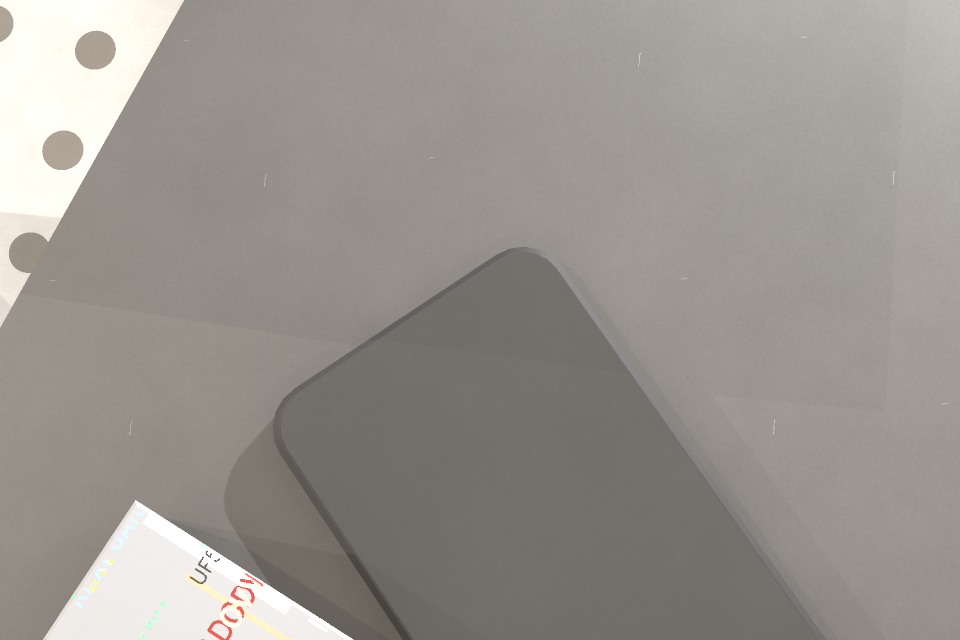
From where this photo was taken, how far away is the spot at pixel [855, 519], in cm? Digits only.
46.3
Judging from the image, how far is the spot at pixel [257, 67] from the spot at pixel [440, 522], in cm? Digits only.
11.8
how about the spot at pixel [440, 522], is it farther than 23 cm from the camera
yes
